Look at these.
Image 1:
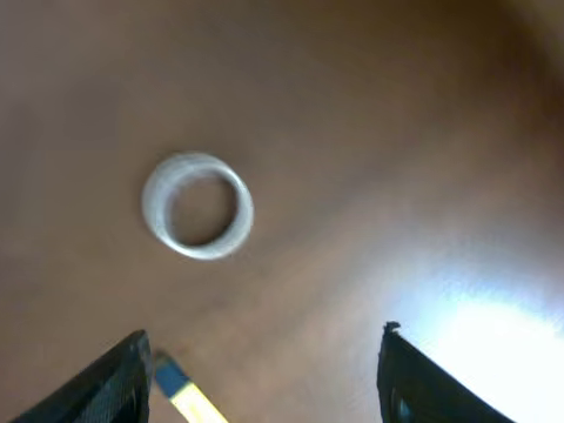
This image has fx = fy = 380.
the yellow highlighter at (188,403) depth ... 35.2 cm
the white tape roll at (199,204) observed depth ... 37.5 cm
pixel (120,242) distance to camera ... 36.5 cm
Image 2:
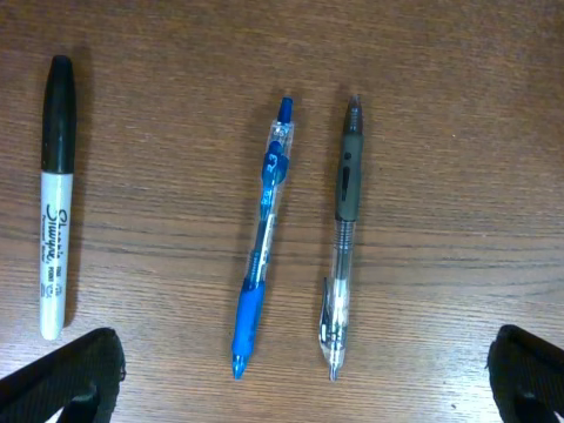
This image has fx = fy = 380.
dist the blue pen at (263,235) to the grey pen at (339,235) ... 3.6 cm
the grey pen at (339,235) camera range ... 18.3 cm
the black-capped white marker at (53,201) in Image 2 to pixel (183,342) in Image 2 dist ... 9.4 cm
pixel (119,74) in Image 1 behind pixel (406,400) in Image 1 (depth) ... 29.9 cm
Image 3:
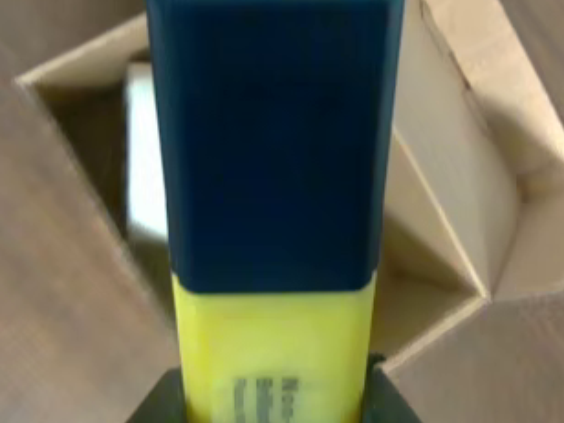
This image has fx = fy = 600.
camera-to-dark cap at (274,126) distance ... 6.1 cm
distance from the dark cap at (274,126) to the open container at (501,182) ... 32.9 cm
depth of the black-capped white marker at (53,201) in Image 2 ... 18.1 cm
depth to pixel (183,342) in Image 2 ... 20.6 cm
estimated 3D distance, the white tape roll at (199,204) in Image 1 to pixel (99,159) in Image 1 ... 11.0 cm
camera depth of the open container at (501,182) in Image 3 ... 36.2 cm
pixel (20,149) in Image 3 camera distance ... 32.9 cm
